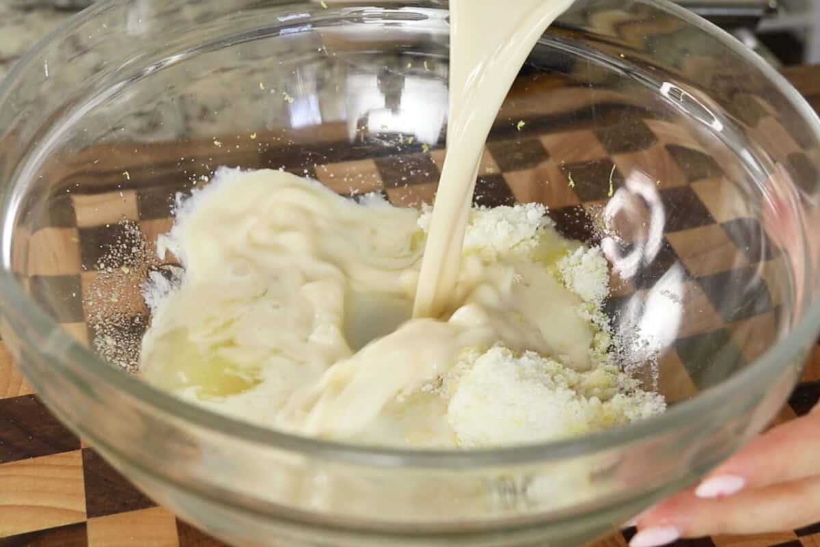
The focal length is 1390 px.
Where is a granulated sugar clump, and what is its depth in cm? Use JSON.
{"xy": [537, 398], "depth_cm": 41.2}
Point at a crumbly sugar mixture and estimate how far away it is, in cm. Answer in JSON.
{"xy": [356, 332], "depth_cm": 46.8}
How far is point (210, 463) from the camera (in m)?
0.341
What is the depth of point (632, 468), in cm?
34.6
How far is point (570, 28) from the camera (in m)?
0.491
